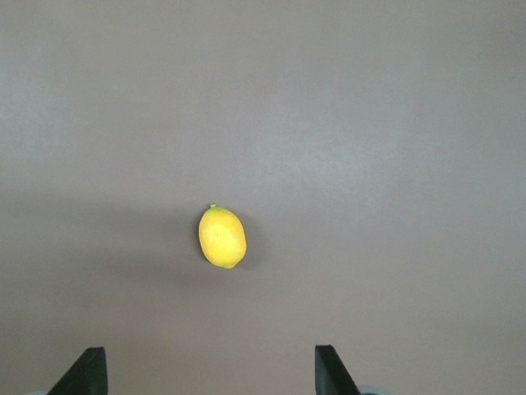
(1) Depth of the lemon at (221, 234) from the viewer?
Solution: about 0.468 m
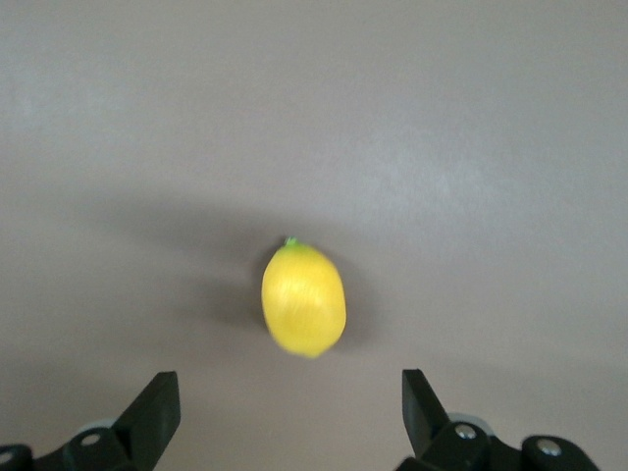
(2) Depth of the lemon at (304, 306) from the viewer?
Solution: about 0.266 m
